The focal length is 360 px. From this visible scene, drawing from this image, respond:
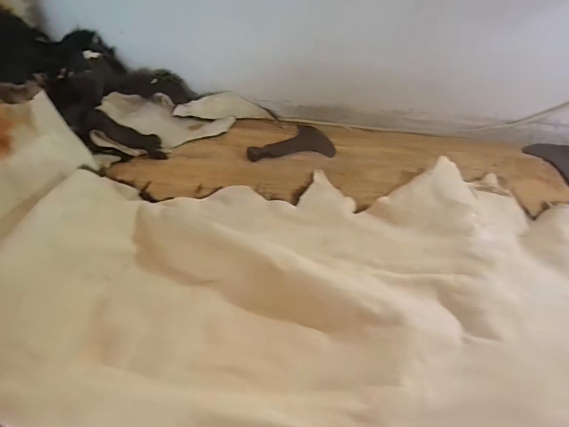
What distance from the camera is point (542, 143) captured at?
2.154ft

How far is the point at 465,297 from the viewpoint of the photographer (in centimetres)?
40.4

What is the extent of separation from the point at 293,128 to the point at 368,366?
1.574ft

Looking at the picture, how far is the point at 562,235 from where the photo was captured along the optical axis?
469 mm

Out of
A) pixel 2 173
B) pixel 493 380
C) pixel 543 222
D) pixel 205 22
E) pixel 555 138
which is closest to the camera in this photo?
pixel 493 380

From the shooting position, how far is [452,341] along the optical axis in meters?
0.364

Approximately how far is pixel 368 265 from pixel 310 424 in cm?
19.1

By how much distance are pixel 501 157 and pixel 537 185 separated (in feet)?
0.322

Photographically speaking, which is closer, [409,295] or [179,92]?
[409,295]

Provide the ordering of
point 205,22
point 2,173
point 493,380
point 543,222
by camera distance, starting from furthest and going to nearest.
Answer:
point 205,22 > point 543,222 > point 2,173 > point 493,380

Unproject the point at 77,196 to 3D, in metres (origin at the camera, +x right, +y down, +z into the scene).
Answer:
(-0.251, -0.021, 0.434)

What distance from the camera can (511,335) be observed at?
36.8cm

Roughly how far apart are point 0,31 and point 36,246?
0.411 m

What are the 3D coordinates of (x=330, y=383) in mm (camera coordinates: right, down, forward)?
(42, 157, 329)

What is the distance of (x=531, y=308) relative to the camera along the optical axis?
389 mm

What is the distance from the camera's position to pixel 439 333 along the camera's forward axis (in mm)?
368

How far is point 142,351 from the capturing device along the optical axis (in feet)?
1.187

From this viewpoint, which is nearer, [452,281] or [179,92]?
[452,281]

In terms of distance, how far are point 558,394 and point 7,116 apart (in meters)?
0.694

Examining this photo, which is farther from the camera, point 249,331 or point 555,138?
point 555,138

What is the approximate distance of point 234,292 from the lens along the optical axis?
40.0 centimetres

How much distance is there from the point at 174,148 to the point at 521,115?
620 mm

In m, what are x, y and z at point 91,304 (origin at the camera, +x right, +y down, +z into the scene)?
(-0.214, 0.101, 0.397)
